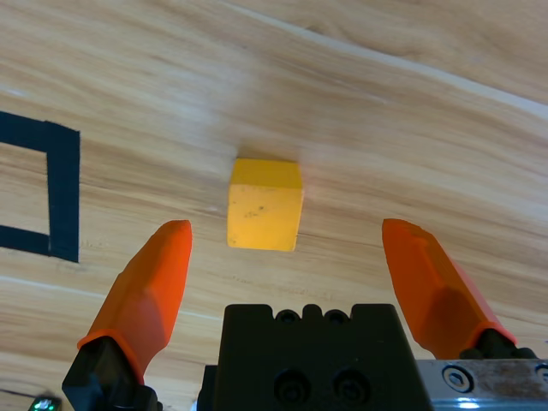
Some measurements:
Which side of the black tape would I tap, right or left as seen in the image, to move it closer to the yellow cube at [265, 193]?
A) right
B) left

B

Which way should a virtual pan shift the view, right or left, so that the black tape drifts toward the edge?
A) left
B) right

B

